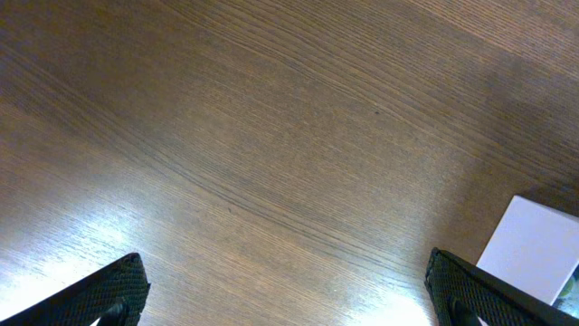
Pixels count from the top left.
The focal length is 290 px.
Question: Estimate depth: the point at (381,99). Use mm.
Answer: Its depth is about 306 millimetres.

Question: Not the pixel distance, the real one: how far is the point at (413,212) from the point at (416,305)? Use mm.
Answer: Around 116 millimetres, point to point.

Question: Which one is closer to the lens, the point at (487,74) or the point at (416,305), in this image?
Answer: Pretty sure it's the point at (487,74).

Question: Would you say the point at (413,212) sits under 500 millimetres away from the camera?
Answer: Yes.

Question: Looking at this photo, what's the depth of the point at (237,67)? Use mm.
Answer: Somewhere near 313 millimetres.

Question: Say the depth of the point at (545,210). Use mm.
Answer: Maybe 266 millimetres.

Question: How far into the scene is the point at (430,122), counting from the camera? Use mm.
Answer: Depth: 305 millimetres.

